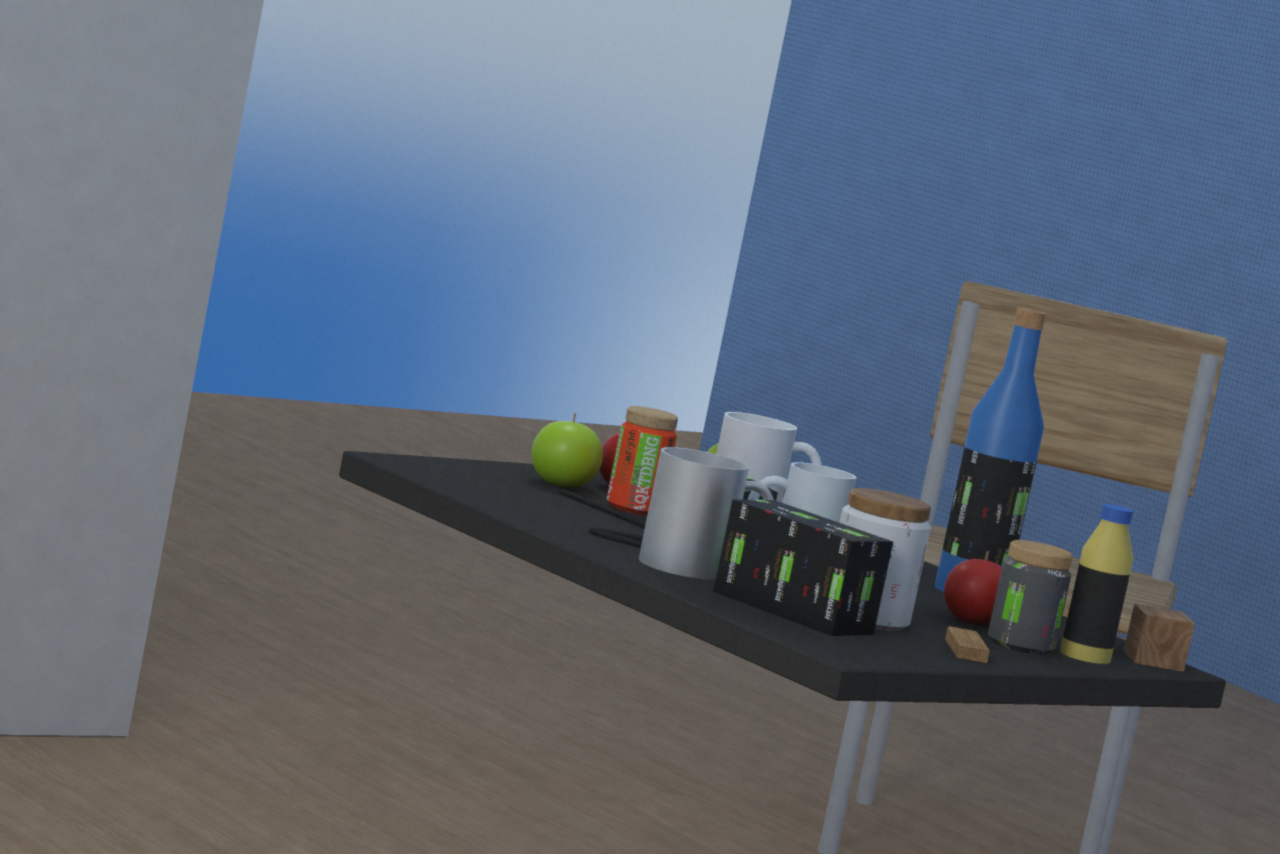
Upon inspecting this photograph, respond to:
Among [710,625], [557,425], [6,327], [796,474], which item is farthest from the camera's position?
[6,327]

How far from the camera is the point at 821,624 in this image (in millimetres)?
3504

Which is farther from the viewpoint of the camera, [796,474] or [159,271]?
[159,271]

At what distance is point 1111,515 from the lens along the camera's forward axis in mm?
3618

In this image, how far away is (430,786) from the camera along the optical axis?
18.092 feet

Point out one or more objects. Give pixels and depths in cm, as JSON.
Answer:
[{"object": "jar", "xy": [639, 457], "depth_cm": 393.0}, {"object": "box", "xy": [803, 567], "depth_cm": 352.0}]

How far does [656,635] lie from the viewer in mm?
6943

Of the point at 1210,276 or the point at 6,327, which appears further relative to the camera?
the point at 1210,276

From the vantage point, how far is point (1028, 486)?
3.839 m

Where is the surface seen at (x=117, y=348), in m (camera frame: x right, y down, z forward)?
(-0.738, -0.111, 5.269)

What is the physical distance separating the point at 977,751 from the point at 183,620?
1.397 m

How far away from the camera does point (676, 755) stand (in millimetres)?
6024

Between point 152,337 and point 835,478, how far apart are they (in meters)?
1.817

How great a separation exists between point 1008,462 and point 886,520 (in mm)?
304

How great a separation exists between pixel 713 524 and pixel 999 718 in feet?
10.702

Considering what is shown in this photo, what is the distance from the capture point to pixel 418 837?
205.62 inches

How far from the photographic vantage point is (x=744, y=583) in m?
3.569

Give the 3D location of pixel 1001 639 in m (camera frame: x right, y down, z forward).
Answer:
(0.350, 0.206, 3.609)
